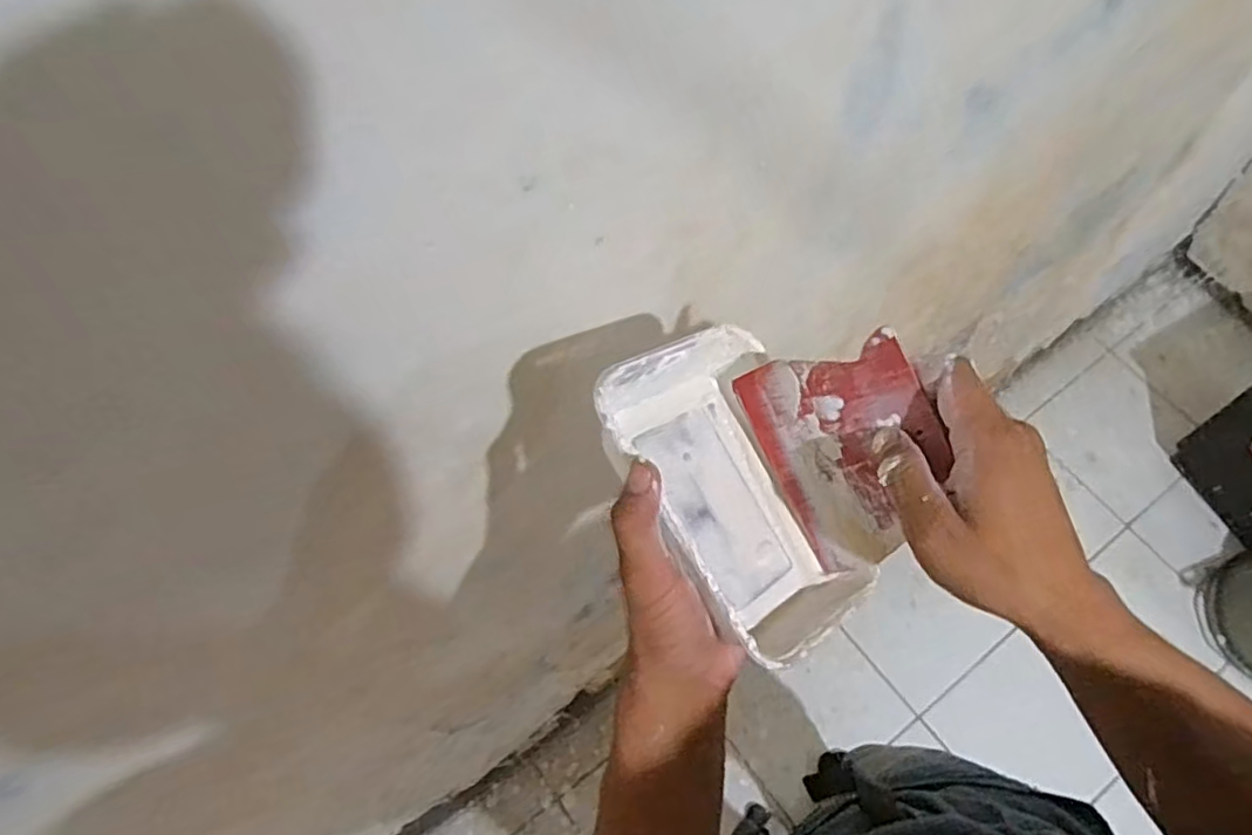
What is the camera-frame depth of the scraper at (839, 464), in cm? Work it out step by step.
Edge pixels: (775, 360), (876, 564)
True size across the line of sight ≈ 11.9 cm
Size in pixels = √((876 − 775)² + (564 − 360)²) = 228 px
Focal length ≈ 740 px
Depth = focal length × true size / size in pixels = 740 × 11.9 / 228 = 38.6 cm
